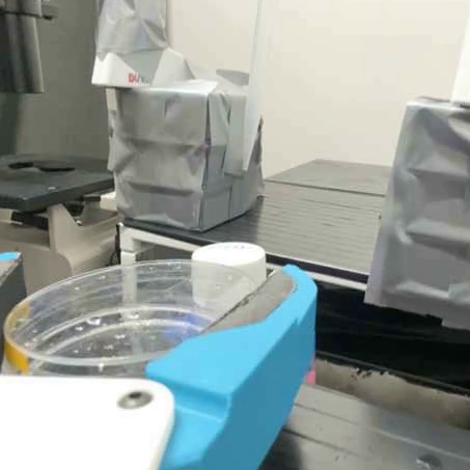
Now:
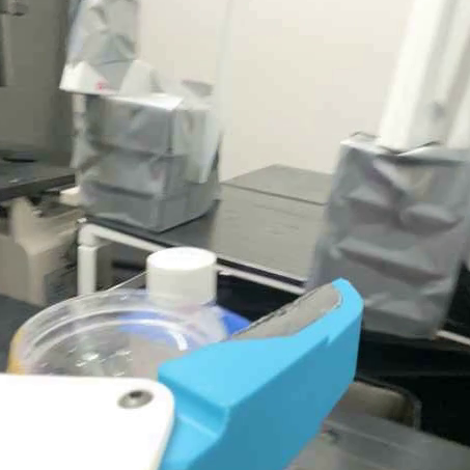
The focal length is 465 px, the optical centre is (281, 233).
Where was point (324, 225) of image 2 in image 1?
[388, 206]
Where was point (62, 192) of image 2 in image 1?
[102, 198]
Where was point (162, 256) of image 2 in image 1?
[205, 252]
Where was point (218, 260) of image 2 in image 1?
[267, 257]
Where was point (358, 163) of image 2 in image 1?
[428, 126]
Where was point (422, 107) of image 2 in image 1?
out of view
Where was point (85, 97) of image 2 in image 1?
[116, 91]
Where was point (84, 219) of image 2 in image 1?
[123, 223]
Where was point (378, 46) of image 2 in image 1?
[422, 24]
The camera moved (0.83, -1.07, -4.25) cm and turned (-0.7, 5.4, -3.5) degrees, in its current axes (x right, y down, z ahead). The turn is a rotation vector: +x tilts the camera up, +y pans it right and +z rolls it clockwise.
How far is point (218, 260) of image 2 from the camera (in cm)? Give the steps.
In image 1: (267, 257)
Lens distortion: small
With the camera's turn undone = (267, 257) rotated by (0.7, -5.4, 3.5) degrees = (222, 249)
Shift in y = 249 - 260 = -11 px
Pixels from centre = 249 - 233 = 16 px
Depth = (focal length · move down - pixels from centre · move ahead) / shift = (465 · (-1.07) - 16 · (-4.25)) / (-11) = (-497.55 - (-68)) / (-11) = -429.55 / (-11) = 39.1 cm
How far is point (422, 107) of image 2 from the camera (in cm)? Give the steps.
In image 1: out of view, so can't triangulate
Estimated depth ≈ 28.4 cm
